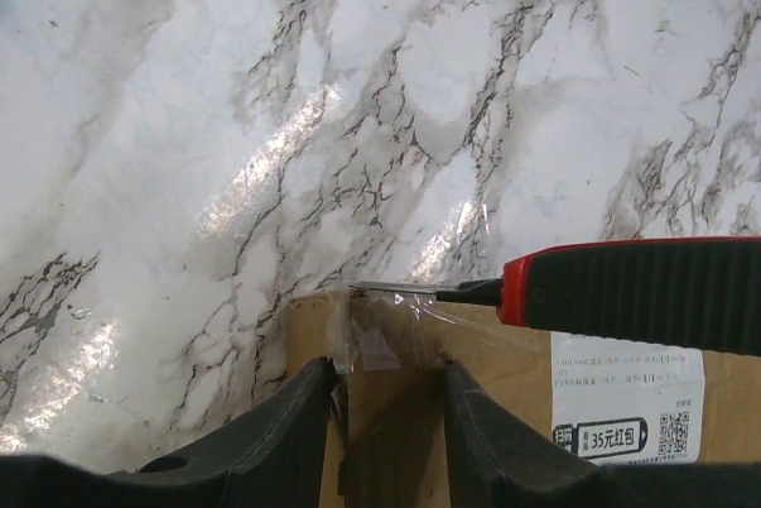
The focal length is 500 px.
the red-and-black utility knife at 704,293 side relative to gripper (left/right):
Right.
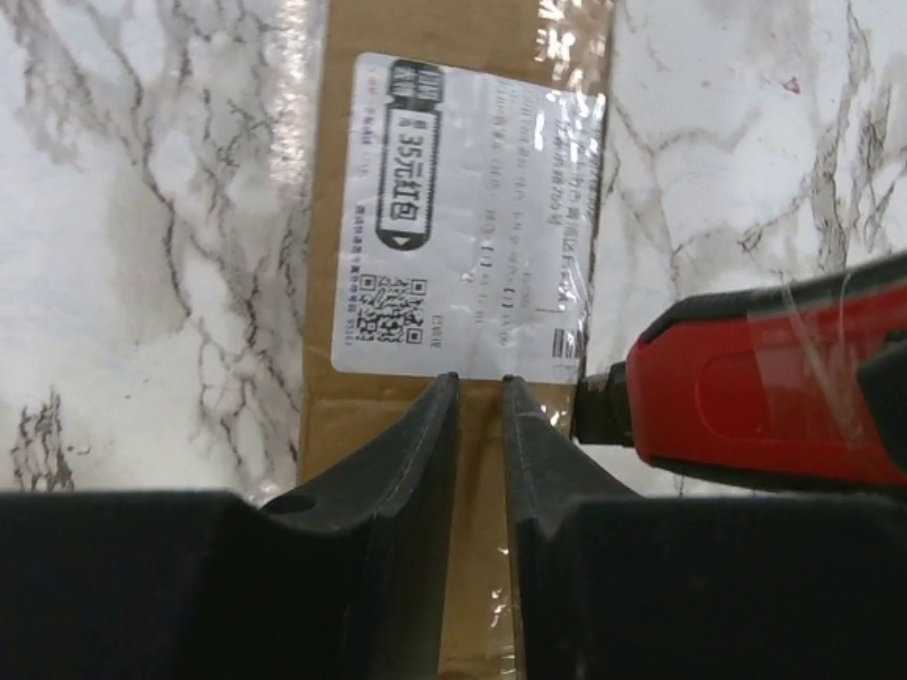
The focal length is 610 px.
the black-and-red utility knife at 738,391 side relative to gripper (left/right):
Right.
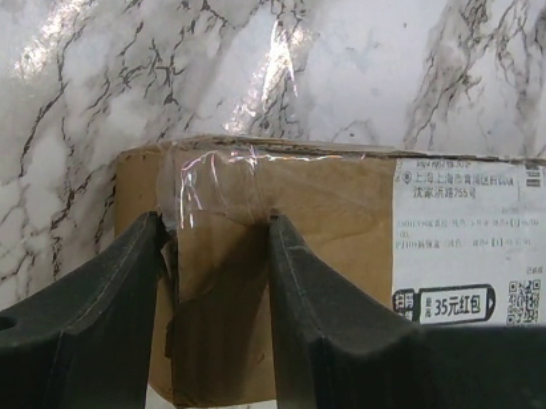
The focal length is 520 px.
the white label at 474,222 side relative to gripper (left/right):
Right.
